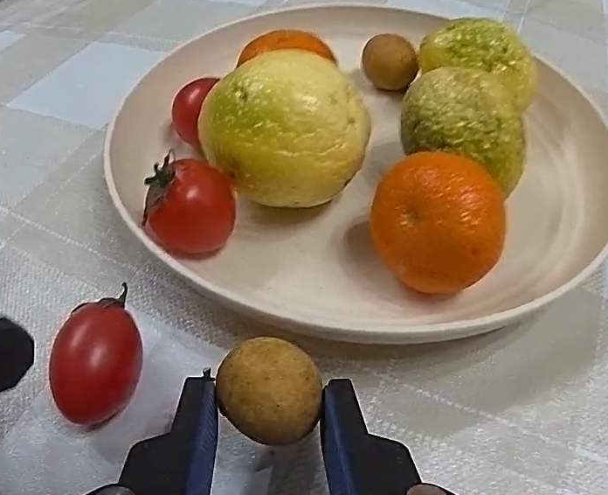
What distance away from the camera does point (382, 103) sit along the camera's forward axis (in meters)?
0.248

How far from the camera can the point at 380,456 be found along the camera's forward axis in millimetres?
81

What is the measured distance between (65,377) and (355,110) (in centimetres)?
12.0

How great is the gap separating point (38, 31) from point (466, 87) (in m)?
0.323

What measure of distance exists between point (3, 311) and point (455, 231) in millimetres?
158

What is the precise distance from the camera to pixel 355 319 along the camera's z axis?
0.543ft

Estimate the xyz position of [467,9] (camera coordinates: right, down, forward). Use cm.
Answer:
(11.8, -16.8, 34.1)

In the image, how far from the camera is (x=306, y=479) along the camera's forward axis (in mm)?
136

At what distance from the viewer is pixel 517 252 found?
187mm

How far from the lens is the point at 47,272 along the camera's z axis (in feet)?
0.614

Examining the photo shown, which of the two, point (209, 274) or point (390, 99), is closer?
point (209, 274)

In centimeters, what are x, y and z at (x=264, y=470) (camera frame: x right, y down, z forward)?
(-1.0, 6.1, 13.8)

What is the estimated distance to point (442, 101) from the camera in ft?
0.573

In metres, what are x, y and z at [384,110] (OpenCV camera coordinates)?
(0.039, -0.064, 0.245)

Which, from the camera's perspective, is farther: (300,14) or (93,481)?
(300,14)

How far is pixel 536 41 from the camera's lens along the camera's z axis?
1.023 ft

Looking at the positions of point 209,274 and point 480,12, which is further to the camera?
point 480,12

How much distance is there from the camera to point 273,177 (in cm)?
16.9

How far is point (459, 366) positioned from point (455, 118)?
0.264 ft

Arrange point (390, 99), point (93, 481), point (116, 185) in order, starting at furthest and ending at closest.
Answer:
point (390, 99), point (116, 185), point (93, 481)

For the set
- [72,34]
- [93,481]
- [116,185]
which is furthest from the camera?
[72,34]

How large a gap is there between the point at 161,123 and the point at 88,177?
0.134 feet

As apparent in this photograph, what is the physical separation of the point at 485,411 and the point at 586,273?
0.170ft
